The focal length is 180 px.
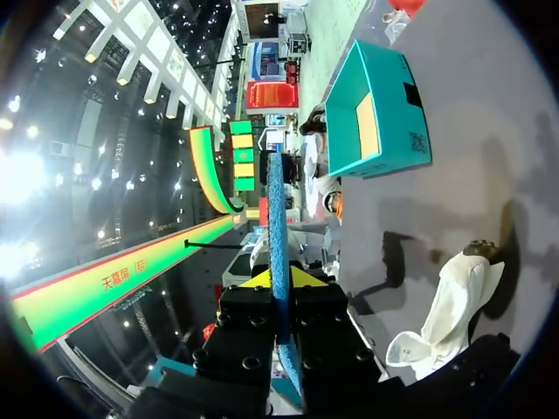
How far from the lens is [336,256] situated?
263.2cm

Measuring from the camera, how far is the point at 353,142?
0.649m

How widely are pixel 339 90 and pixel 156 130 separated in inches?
272.61

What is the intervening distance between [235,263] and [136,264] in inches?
134.76

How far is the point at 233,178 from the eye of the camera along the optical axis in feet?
26.640

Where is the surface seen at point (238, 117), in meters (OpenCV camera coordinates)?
(-2.133, -3.980, 8.022)

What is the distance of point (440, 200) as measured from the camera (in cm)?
27.1

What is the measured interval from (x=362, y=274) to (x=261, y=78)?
8.582m

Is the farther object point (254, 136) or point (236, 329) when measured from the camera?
point (254, 136)

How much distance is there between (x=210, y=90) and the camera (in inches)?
291.47

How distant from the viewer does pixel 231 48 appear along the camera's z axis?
6.992 metres

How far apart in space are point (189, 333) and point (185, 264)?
11.762 feet

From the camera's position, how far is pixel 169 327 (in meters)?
5.128

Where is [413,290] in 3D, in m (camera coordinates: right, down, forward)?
(0.314, 0.216, 0.328)

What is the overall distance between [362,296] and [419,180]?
503mm

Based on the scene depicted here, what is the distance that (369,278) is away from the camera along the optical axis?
0.575m

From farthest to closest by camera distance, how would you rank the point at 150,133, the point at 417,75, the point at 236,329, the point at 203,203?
the point at 203,203 → the point at 150,133 → the point at 417,75 → the point at 236,329

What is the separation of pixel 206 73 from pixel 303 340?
1011.6 centimetres

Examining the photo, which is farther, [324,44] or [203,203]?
[203,203]

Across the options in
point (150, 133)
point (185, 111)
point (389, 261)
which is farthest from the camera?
point (185, 111)

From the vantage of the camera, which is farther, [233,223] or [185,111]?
[233,223]

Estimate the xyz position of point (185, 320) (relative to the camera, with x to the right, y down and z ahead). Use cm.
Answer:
(-448.2, 548.1, 628.3)

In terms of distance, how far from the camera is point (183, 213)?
22.710 feet
